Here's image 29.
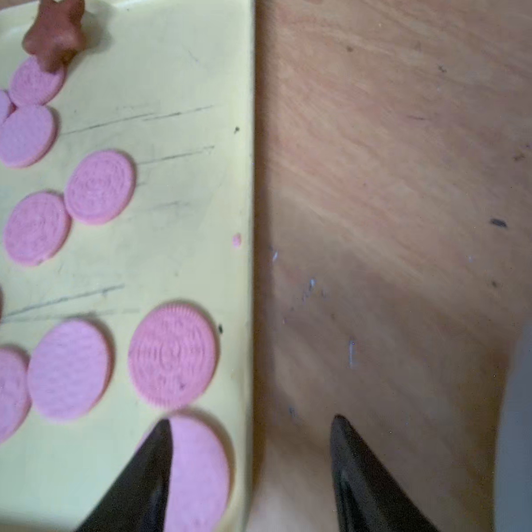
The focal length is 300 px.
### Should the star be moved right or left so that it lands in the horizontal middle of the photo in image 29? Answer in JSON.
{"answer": "right"}

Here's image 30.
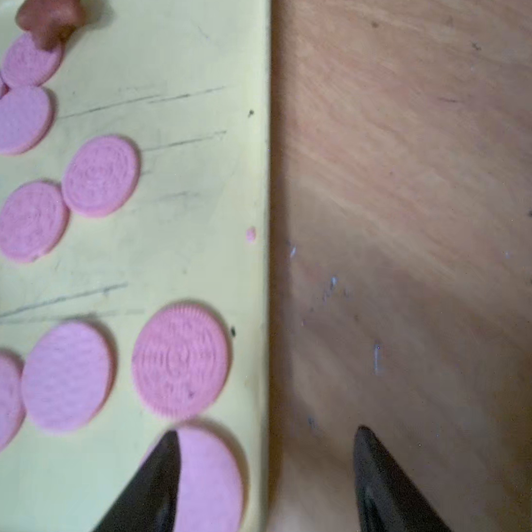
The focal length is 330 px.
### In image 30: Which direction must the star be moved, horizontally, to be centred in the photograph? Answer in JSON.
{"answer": "right"}

